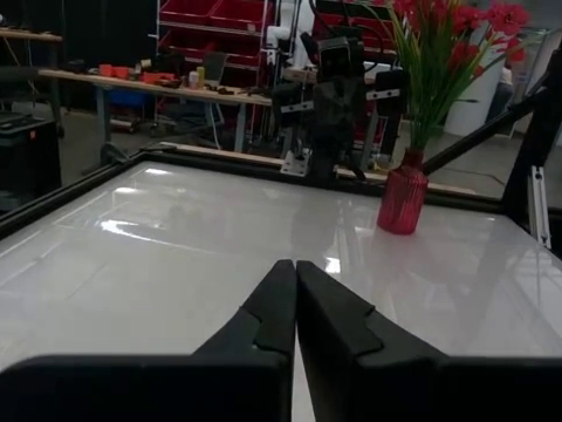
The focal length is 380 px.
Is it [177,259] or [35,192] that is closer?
[177,259]

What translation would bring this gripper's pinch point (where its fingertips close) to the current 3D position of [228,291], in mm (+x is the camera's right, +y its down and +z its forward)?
(-60, 65, 287)

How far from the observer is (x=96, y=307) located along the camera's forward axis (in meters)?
0.34

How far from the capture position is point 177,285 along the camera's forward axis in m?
0.39

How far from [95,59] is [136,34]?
0.51 meters

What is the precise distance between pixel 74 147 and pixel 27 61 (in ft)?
3.15

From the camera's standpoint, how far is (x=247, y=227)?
0.55m

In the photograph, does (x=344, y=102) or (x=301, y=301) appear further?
(x=344, y=102)

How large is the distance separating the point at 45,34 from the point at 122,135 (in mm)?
1257

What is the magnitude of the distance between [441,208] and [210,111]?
115.81 inches

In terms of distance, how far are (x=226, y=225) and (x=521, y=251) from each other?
453 mm

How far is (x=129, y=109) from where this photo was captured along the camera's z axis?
4.87 m

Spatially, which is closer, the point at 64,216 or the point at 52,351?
the point at 52,351

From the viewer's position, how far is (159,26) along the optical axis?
4.07m

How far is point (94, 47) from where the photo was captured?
3.88m

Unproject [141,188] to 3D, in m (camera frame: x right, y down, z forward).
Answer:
(-0.238, -0.039, 0.633)

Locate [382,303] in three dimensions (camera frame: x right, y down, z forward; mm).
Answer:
(110, 100, 415)

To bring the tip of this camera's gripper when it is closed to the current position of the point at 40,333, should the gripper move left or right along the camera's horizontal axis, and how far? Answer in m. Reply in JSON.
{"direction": "left", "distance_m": 0.206}

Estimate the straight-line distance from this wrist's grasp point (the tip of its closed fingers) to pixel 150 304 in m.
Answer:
0.29

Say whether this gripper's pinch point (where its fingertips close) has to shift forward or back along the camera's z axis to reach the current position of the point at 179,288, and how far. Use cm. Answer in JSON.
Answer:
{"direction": "forward", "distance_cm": 28.0}

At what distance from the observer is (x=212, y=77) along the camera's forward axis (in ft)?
11.66

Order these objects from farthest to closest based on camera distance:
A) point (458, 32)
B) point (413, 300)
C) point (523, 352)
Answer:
point (458, 32)
point (413, 300)
point (523, 352)

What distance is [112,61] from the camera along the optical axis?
155.61 inches

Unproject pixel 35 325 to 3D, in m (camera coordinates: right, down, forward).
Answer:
(-0.210, 0.098, 0.311)

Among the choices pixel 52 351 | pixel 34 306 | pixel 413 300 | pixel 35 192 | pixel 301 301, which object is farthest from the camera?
pixel 35 192

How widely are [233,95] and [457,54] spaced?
2.47m

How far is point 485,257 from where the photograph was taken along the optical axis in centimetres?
55.9
